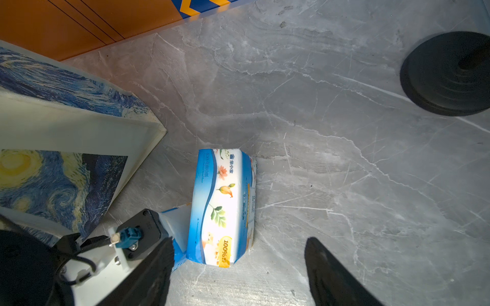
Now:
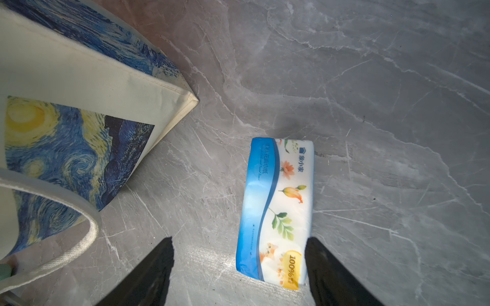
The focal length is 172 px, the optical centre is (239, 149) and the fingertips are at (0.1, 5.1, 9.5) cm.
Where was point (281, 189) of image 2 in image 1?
[218, 188]
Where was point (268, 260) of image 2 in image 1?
[208, 246]
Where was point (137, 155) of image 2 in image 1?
[114, 184]
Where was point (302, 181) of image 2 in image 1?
[232, 180]
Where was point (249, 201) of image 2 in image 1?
[195, 201]
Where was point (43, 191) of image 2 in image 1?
[30, 224]
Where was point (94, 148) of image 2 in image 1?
[74, 182]
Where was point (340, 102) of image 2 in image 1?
[275, 113]
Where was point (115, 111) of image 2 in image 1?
[90, 149]
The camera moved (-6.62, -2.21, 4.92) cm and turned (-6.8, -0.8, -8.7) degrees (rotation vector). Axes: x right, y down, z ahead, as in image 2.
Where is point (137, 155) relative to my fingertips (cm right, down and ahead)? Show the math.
In image 1: (114, 184)
Lens distortion: small
With the camera's turn undone = (114, 184) rotated by (6.8, 0.8, 8.7) degrees = (117, 144)
Parallax in x = 117 - 137 = -20 px
Pixels from centre = 117 - 239 = -122 px
Depth = (focal length * move right - pixels from centre * move ahead) / parallax = (172 * (-6.62) - (-122) * 4.92) / (-20) = (-1138.64 - (-600.24)) / (-20) = -538.4 / (-20) = 26.9 cm
Right of the camera: about -16.0 cm
Down from the camera: about 0.8 cm
Offset = (right, down, depth) - fingertips = (-16.0, 0.8, 26.9) - (0.1, 5.1, 9.5) = (-16.1, -4.3, 17.4) cm
Between the fingers? no
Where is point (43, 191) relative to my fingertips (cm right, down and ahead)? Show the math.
In image 1: (30, 224)
Lens distortion: small, but non-square pixels can throw off triangulation
Depth by eye: about 16.9 cm
Right of the camera: about -19.4 cm
Down from the camera: about 3.9 cm
Offset = (right, down, depth) - fingertips = (-19.4, 3.9, 16.9) - (0.1, 5.1, 9.5) = (-19.5, -1.2, 7.4) cm
Between the fingers? no
